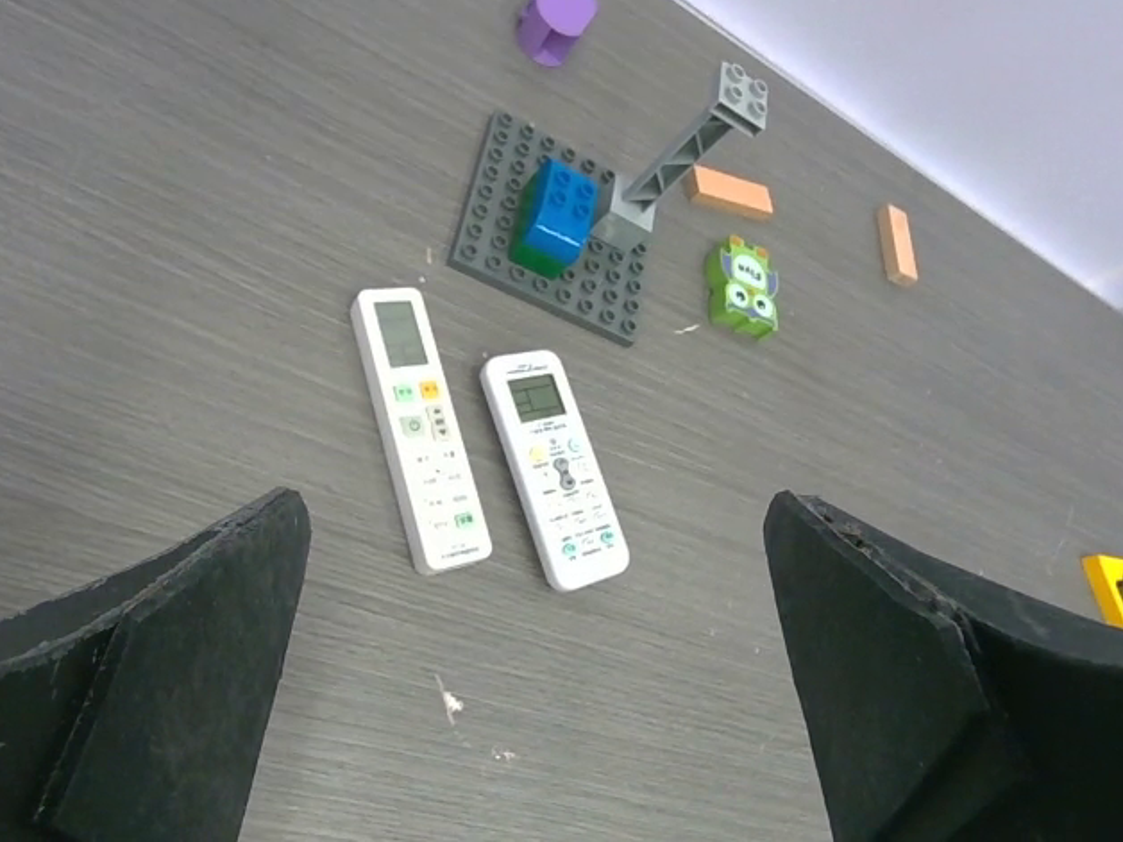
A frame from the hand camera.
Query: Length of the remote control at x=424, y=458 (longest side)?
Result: About 0.149 m
